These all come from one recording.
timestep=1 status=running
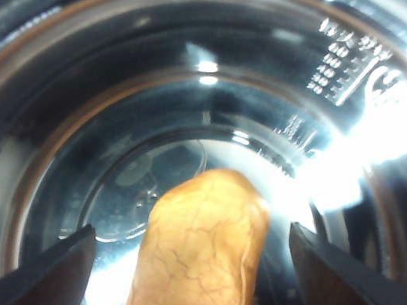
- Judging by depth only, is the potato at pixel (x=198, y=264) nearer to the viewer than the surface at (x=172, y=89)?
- Yes.
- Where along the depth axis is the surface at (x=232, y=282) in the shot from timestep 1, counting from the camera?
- The surface at (x=232, y=282) in the shot from timestep 1 sits about 12.1cm away.
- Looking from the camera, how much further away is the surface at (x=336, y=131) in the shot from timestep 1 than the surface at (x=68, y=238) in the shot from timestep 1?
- Close to 5.7cm.
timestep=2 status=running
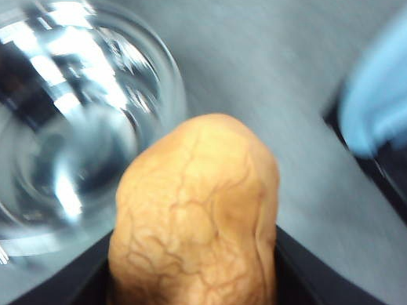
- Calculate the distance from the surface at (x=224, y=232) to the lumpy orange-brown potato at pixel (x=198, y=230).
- Around 0.7cm, point to point.
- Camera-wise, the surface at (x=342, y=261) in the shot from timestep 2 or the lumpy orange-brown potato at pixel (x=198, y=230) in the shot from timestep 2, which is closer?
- Should be the lumpy orange-brown potato at pixel (x=198, y=230) in the shot from timestep 2.
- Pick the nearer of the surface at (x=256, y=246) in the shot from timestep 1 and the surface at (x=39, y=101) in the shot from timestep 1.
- The closer one is the surface at (x=256, y=246) in the shot from timestep 1.
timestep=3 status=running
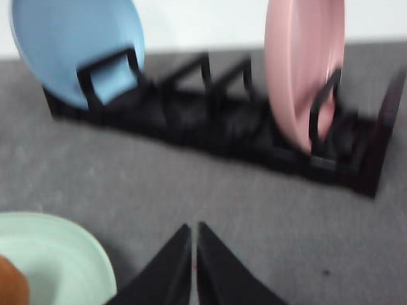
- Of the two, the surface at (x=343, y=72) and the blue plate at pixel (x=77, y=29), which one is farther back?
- I think the surface at (x=343, y=72).
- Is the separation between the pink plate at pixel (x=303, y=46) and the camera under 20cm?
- No.
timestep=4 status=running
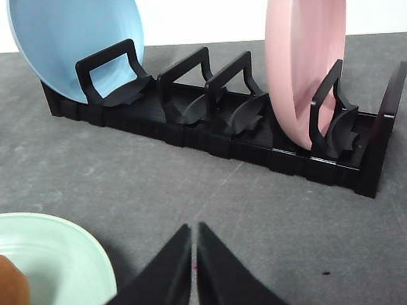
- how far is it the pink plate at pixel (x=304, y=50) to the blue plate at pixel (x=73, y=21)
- About 29.3cm.
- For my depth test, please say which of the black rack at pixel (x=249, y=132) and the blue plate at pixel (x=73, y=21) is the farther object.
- The blue plate is the farther one.
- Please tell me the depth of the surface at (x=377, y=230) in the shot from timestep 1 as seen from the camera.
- The camera is 16.4cm from the surface at (x=377, y=230) in the shot from timestep 1.
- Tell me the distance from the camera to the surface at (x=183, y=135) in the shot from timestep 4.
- 38.3cm from the camera.
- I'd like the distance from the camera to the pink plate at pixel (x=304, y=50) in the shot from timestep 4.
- Its depth is about 36.2cm.
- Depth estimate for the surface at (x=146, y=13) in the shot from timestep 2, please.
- Roughly 50.1cm from the viewpoint.
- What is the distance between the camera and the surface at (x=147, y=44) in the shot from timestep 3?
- 71.6cm from the camera.
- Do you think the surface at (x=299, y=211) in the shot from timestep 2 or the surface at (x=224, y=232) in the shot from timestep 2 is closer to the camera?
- The surface at (x=224, y=232) in the shot from timestep 2 is nearer the lens.
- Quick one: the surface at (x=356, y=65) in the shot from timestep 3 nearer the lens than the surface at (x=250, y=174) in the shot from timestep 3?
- No.
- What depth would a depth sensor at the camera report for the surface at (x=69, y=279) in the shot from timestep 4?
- 24.5cm or so.
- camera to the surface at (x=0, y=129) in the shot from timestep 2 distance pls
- The depth is 38.3cm.
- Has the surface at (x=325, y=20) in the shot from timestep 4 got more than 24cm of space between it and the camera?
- Yes.
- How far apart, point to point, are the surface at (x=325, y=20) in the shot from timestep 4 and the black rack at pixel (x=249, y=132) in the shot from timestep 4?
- approx 14.4cm
